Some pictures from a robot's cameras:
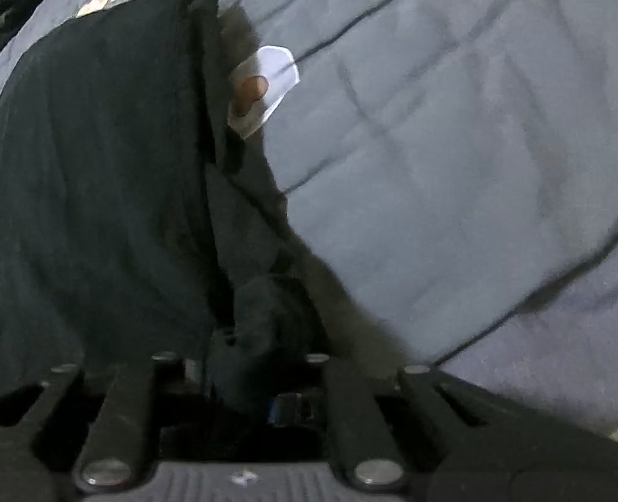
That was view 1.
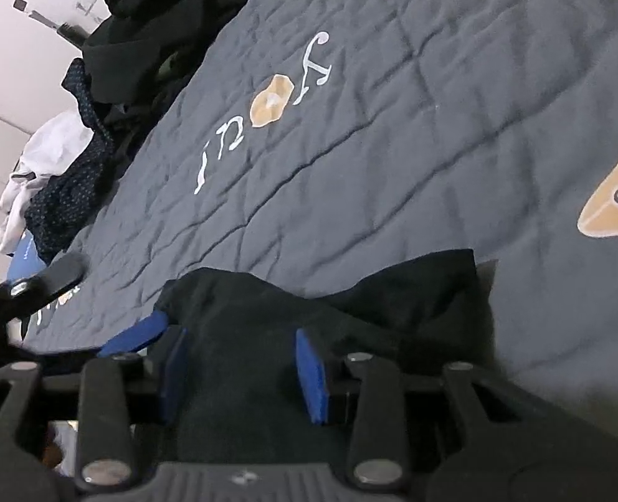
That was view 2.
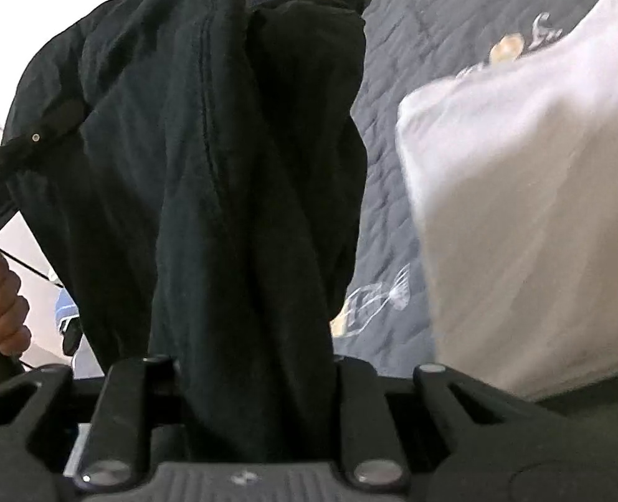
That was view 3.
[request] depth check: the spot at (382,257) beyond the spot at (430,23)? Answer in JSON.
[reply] {"estimate": false}
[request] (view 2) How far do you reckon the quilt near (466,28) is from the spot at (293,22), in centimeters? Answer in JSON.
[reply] {"estimate_cm": 26.7}
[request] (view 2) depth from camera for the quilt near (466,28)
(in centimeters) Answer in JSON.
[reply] {"estimate_cm": 24.8}
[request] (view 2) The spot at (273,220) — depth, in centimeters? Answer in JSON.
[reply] {"estimate_cm": 33.8}
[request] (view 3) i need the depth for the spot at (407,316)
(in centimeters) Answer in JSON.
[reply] {"estimate_cm": 40.9}
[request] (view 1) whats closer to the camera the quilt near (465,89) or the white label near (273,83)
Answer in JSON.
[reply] {"estimate": "quilt"}
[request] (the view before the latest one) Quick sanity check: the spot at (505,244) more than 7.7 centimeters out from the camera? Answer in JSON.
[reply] {"estimate": true}
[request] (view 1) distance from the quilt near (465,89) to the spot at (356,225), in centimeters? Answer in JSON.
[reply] {"estimate_cm": 7.3}
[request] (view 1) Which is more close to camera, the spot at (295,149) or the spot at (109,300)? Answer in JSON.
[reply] {"estimate": "spot at (109,300)"}
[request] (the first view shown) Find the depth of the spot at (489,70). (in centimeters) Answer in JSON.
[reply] {"estimate_cm": 17.4}
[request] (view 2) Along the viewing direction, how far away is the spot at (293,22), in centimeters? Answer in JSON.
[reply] {"estimate_cm": 46.1}
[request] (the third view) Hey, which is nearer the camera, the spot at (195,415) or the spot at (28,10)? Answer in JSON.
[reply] {"estimate": "spot at (195,415)"}
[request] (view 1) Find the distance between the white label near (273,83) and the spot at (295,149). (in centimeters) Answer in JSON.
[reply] {"estimate_cm": 5.2}
